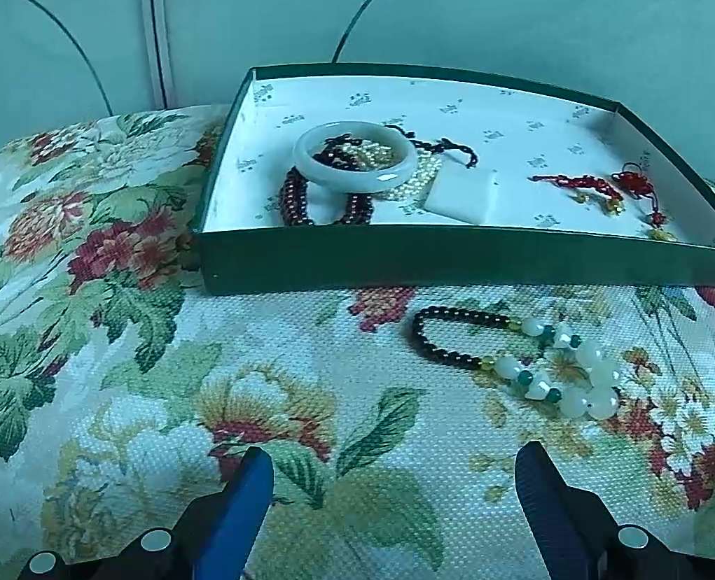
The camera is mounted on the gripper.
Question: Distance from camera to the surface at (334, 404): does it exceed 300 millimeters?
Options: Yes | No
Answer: No

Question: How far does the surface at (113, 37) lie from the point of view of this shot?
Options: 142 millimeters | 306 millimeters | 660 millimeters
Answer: 306 millimeters

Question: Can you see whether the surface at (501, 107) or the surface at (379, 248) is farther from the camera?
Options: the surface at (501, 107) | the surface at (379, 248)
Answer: the surface at (501, 107)

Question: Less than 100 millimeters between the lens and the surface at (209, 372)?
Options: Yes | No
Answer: No

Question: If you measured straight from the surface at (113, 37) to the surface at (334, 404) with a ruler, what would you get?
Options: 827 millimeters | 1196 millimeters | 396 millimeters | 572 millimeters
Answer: 396 millimeters

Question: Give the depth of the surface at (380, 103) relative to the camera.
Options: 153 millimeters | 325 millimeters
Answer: 325 millimeters

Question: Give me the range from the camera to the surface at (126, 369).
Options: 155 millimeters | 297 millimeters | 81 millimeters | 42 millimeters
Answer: 155 millimeters

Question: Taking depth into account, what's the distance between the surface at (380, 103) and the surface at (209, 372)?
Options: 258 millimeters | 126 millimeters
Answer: 258 millimeters

